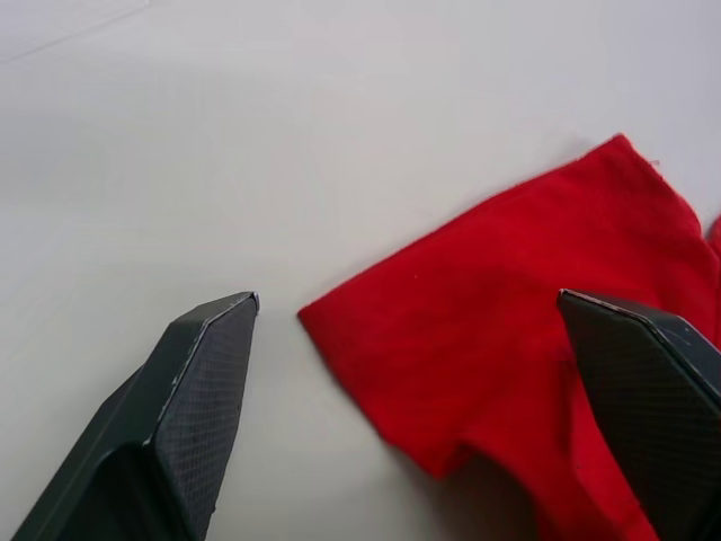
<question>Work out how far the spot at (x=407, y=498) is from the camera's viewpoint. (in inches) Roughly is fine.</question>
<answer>4 in</answer>
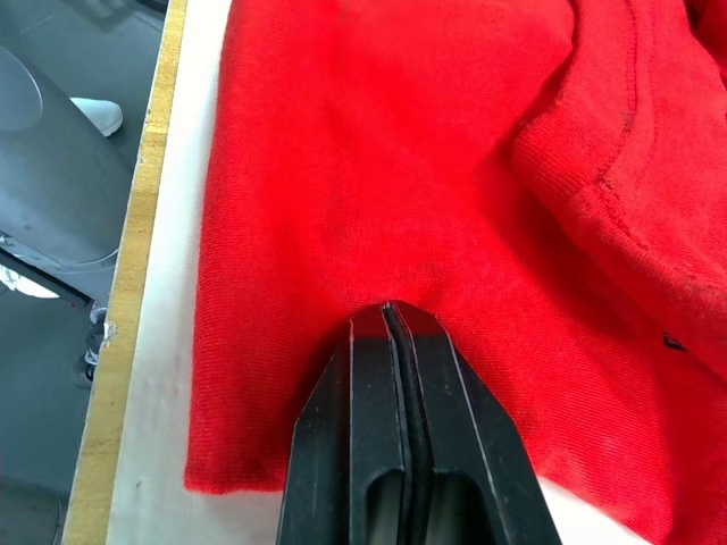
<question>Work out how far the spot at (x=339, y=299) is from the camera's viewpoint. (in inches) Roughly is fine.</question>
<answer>4 in</answer>
